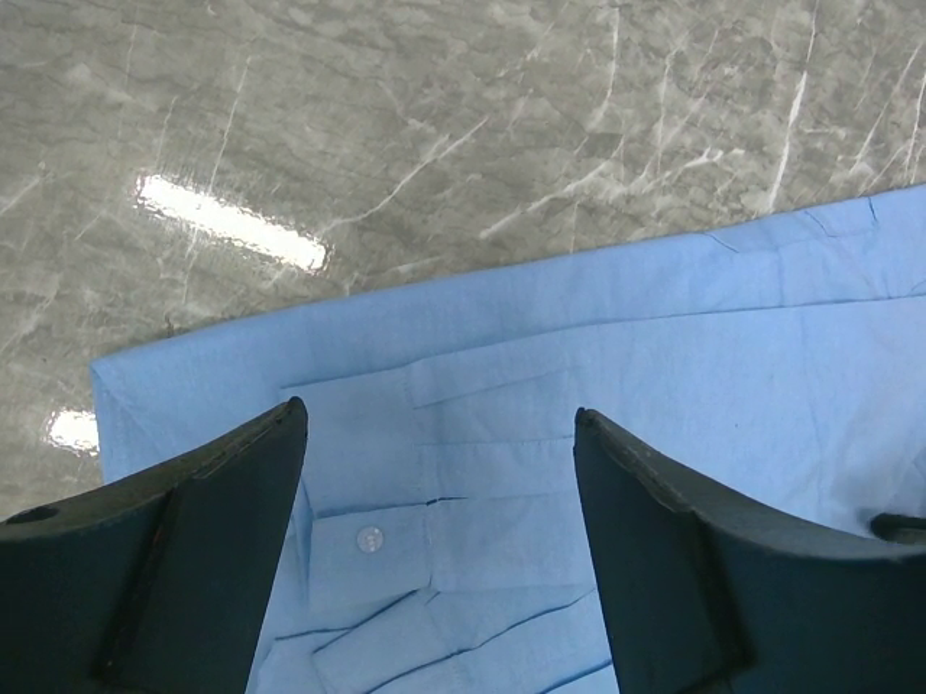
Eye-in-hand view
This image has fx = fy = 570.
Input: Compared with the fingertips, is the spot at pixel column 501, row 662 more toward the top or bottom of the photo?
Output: Bottom
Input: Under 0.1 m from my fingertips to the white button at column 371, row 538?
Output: No
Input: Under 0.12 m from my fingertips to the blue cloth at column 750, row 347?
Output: No
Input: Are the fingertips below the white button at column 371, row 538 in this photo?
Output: No
